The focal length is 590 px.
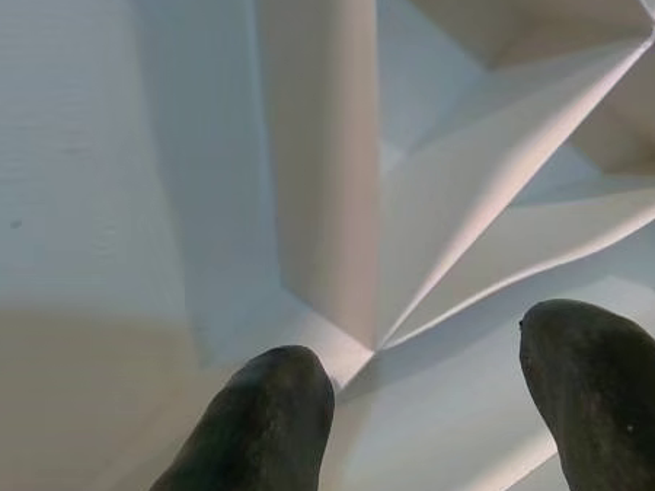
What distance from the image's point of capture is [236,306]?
0.11 m

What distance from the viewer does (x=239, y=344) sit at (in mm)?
114

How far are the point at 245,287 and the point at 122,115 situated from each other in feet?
0.12

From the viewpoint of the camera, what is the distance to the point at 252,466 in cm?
6.5

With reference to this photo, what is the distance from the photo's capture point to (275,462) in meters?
0.07

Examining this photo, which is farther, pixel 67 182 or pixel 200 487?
pixel 67 182

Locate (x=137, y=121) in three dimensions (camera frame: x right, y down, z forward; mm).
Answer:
(-29, -19, 94)

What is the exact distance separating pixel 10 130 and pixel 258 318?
52 mm

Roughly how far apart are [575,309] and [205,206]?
6.3 centimetres

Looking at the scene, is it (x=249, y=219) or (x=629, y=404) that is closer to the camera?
(x=629, y=404)

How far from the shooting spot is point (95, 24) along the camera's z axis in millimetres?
86

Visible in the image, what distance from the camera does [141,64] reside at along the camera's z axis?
91mm

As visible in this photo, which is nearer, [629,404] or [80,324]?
[629,404]

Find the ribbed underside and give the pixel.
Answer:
(488,156)

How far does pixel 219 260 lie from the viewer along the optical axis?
10.9 cm

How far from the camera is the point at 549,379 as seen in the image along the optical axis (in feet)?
0.27

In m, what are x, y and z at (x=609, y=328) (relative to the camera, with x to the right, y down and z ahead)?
(0.038, 0.011, 0.076)

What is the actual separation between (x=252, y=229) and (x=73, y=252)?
3.0 centimetres
